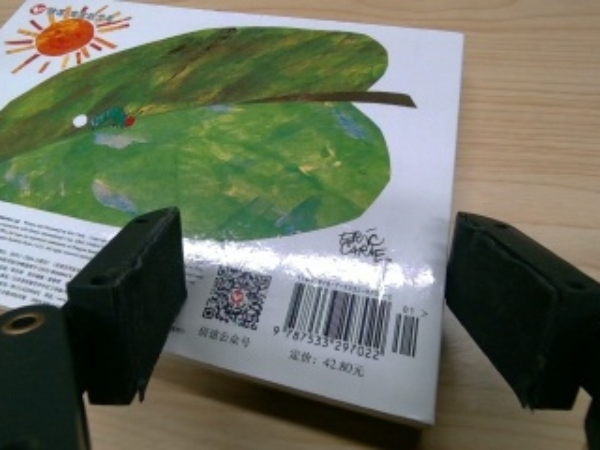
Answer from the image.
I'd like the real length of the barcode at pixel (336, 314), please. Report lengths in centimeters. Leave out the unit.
2.2
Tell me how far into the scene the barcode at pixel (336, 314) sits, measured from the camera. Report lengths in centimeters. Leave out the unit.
9.0
